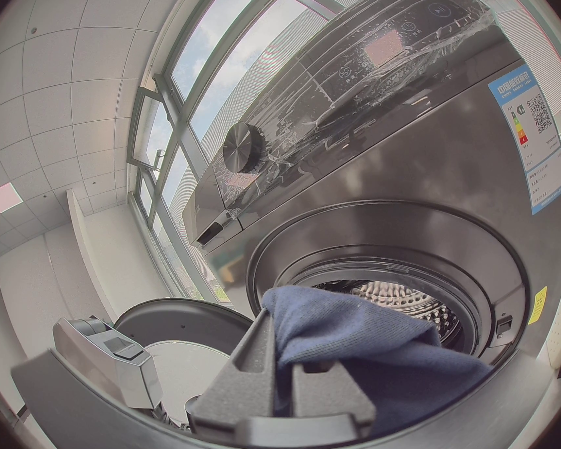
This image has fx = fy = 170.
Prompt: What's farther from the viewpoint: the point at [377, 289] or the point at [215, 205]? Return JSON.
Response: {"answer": "point at [377, 289]"}

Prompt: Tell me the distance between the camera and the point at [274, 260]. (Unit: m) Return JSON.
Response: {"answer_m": 0.249}

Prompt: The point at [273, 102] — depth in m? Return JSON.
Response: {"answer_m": 0.151}

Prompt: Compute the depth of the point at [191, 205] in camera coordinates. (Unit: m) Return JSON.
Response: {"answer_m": 0.326}

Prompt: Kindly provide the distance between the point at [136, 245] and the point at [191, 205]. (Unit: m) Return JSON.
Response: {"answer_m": 3.923}

